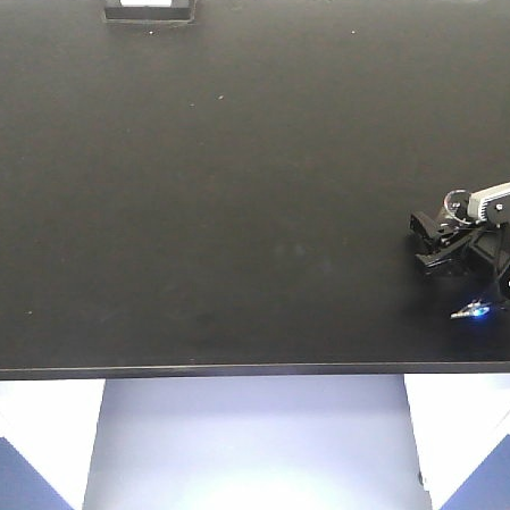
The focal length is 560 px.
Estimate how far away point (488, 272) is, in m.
0.567
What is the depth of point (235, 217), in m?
0.688
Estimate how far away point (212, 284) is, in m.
0.622
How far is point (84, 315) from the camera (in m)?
0.595
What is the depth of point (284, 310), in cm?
60.3
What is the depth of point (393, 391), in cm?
135.1
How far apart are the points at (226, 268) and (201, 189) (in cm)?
13.0
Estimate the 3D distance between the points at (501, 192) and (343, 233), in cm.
19.4
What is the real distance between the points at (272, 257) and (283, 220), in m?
0.058
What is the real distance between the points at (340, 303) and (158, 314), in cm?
19.6
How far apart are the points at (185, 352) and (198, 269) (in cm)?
10.5
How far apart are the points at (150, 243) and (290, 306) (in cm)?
18.3
